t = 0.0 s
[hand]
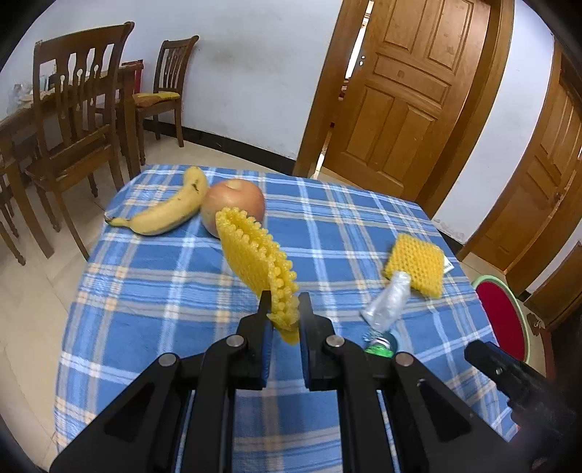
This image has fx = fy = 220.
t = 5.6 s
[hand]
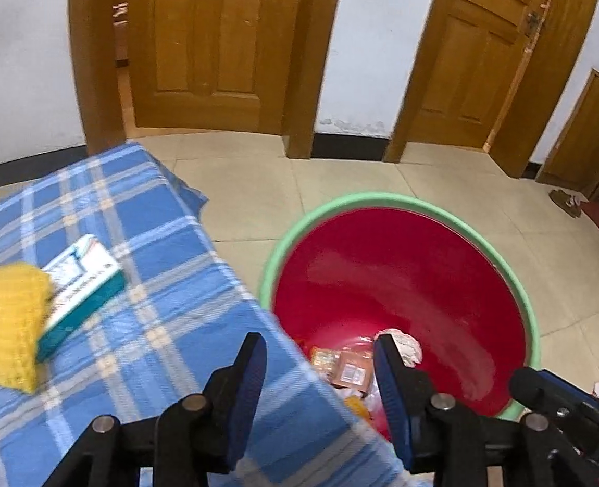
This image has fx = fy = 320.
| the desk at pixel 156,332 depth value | 0.175 m |
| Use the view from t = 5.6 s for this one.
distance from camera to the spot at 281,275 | 0.259 m |
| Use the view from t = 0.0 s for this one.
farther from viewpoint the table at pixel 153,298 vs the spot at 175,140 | the spot at 175,140 |
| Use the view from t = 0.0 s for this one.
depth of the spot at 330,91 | 1.048 m |
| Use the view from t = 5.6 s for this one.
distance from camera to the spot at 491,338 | 0.272 m |
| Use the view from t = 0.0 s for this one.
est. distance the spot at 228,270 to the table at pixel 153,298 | 0.082 m |
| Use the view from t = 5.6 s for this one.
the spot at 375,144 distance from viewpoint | 1.356 m |
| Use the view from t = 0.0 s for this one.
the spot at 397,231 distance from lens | 0.345 m |
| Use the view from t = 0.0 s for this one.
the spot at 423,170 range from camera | 1.284 m |
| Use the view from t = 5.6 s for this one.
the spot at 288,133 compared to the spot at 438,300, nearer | the spot at 438,300 |
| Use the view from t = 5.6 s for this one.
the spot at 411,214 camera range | 0.311 m |
